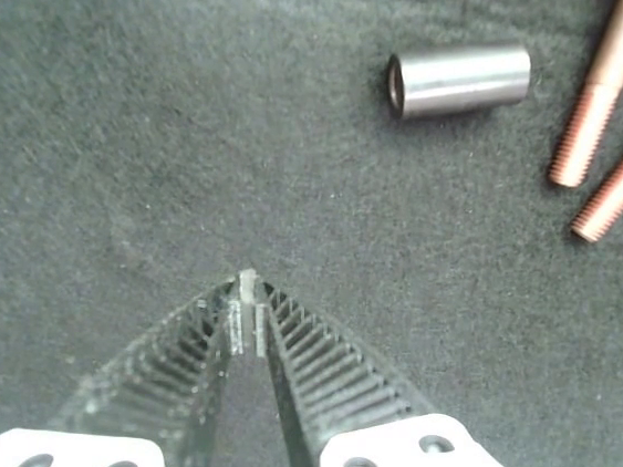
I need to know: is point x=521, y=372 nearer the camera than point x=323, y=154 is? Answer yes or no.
no
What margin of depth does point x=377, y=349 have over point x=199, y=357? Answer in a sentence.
Measured from the camera, point x=377, y=349 sits behind point x=199, y=357 by 6.5 cm.
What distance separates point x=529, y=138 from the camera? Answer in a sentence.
Point x=529, y=138 has a depth from the camera of 14.9 cm.
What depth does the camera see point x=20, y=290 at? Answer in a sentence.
The scene depth at point x=20, y=290 is 14.9 cm.
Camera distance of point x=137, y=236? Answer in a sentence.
Looking through the camera, point x=137, y=236 is about 14.7 cm away.
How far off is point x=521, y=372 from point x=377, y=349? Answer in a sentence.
From point x=377, y=349 to point x=521, y=372 it is 5.0 cm.
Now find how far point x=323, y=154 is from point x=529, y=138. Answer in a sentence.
The distance from point x=529, y=138 to point x=323, y=154 is 6.1 cm.
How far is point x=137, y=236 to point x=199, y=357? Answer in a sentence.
The vector from point x=137, y=236 to point x=199, y=357 has a length of 6.1 cm.
